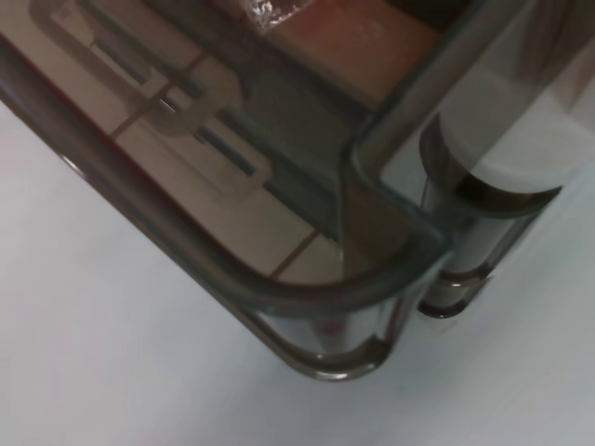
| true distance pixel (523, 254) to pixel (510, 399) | 81 mm. |
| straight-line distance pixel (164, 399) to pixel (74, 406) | 52 mm. |
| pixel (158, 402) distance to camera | 330 mm. |
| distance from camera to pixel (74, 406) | 333 mm. |
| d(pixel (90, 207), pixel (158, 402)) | 125 mm. |
